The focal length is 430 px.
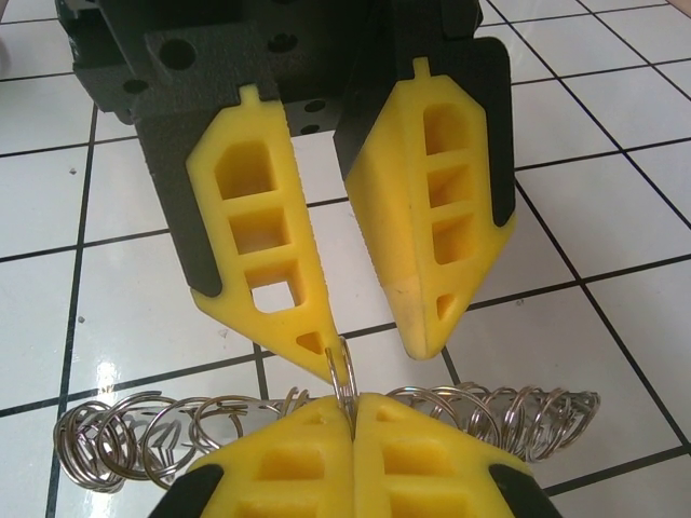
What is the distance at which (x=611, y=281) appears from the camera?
0.871ft

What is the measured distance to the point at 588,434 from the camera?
21.4cm

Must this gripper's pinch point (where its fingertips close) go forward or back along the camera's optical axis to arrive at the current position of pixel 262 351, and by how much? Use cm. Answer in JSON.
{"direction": "forward", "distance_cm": 14.0}

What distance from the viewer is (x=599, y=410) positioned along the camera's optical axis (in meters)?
0.220

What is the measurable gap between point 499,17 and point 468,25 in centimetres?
43.7

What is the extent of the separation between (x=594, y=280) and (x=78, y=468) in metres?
0.287

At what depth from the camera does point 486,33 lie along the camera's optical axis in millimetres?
427

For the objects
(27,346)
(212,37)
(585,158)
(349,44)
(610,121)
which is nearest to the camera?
(212,37)

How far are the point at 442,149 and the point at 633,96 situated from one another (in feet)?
1.243

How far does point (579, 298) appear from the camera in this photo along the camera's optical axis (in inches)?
10.15

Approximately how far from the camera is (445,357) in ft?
0.771

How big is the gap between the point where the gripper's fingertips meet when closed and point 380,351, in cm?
14.4

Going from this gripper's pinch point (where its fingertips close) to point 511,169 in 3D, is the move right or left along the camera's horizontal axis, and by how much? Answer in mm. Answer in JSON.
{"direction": "right", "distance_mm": 36}

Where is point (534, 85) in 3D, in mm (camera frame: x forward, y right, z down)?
(379, 170, -159)

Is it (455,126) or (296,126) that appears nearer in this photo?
(455,126)

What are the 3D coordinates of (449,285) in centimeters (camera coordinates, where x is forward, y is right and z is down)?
(9.8, 2.4, 0.5)

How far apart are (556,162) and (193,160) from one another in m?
0.316

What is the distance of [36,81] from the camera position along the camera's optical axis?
1.194 ft

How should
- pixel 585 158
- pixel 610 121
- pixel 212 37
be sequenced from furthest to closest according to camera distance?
pixel 610 121, pixel 585 158, pixel 212 37

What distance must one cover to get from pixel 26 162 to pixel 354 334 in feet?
0.898

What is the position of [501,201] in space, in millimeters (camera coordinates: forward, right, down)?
(98, 36, -14)

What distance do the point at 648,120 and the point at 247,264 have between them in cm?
40.6

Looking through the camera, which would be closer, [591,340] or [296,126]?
[296,126]

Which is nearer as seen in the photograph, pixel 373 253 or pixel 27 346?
pixel 373 253

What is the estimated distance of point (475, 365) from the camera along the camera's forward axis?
0.233m

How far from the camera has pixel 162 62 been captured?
77 mm

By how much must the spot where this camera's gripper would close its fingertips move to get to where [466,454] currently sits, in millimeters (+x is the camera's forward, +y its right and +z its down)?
(-27, 17, -5)
